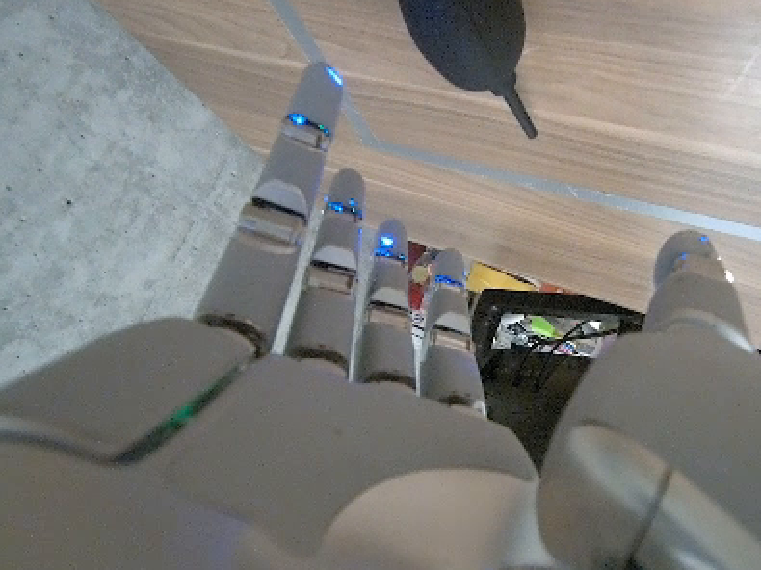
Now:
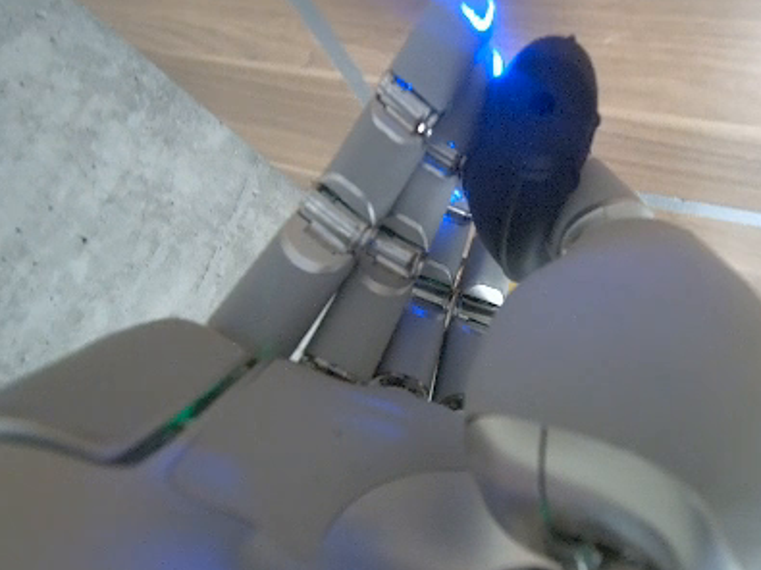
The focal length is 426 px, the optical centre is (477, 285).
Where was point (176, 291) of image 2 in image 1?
[152, 259]
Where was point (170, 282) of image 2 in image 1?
[147, 250]
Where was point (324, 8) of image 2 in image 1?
[298, 8]
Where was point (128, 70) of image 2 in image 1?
[119, 50]
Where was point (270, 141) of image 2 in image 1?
[249, 125]
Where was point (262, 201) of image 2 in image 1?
[240, 182]
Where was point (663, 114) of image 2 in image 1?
[576, 116]
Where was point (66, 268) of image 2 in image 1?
[50, 228]
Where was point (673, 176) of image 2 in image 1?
[593, 171]
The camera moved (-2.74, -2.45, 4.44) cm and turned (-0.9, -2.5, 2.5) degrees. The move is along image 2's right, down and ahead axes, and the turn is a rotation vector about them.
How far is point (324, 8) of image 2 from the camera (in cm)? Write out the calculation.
Same point in image 1: (298, 8)
Lens distortion: small, but non-square pixels can throw off triangulation
Depth by eye ~ 23.7 cm
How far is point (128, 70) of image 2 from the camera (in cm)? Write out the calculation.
Same point in image 1: (119, 50)
Lens distortion: small, but non-square pixels can throw off triangulation
Depth by eye ~ 35.6 cm
